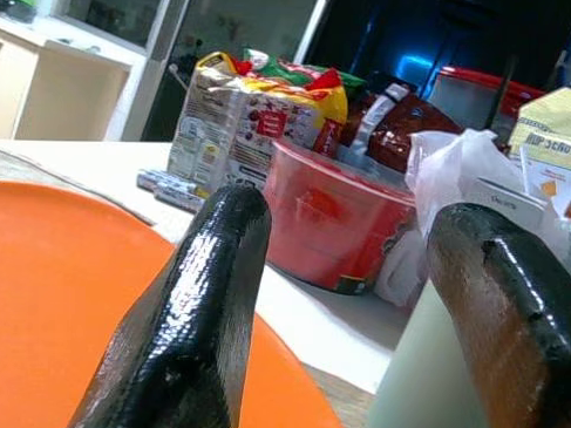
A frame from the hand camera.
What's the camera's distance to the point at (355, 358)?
Maybe 26.7 centimeters.
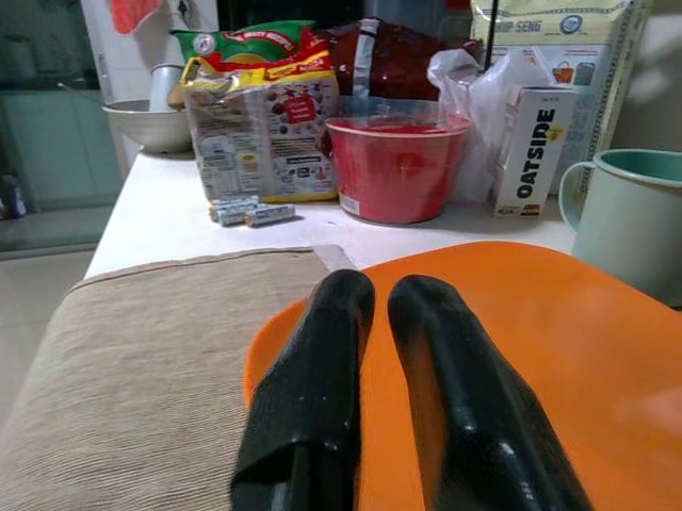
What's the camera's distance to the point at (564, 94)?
Maybe 34.8 centimeters.
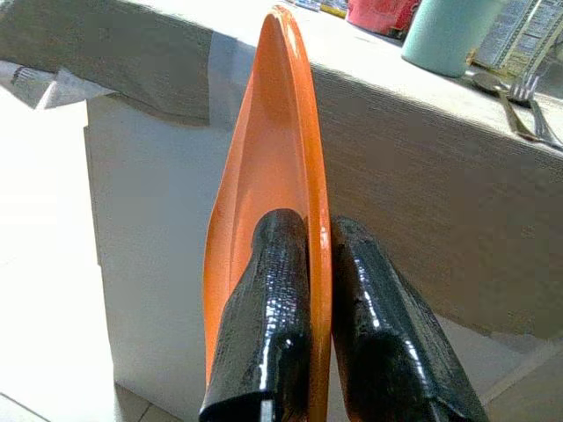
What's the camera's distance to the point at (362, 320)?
Maybe 6.0 centimeters.
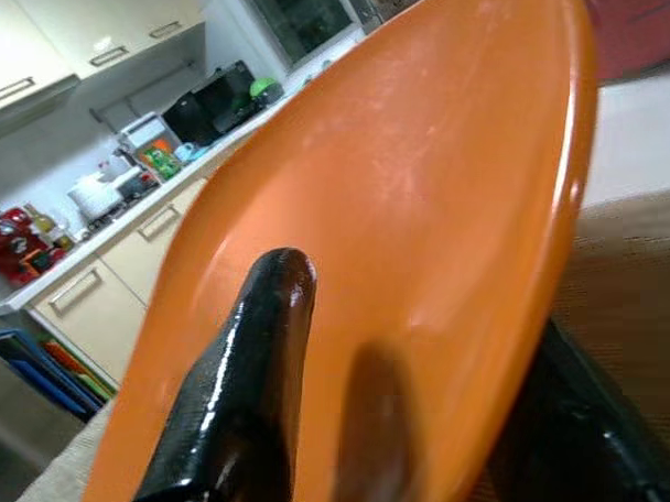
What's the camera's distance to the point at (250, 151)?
Maybe 24.0 centimeters.
